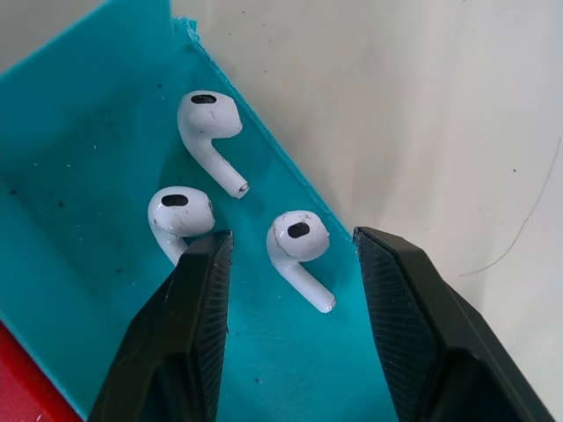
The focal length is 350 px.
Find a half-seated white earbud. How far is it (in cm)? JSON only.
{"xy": [208, 114], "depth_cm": 10.1}
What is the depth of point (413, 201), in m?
0.123
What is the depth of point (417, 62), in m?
0.126
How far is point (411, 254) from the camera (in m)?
0.074
